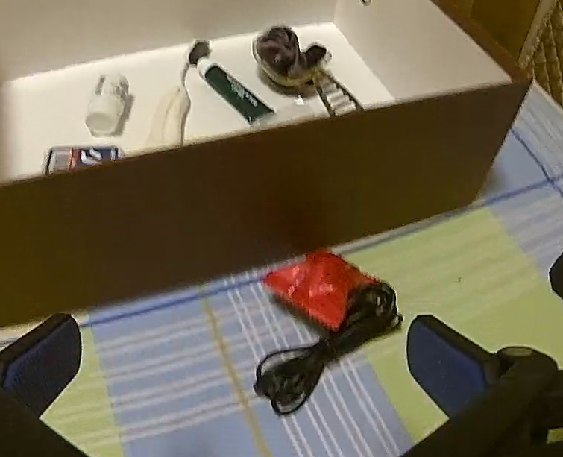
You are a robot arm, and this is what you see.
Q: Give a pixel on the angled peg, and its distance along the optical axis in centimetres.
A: Not in this picture.
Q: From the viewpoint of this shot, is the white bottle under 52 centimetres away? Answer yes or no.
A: Yes.
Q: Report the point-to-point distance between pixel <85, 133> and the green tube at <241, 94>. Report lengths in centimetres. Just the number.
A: 12.8
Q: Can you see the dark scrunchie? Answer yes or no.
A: Yes.
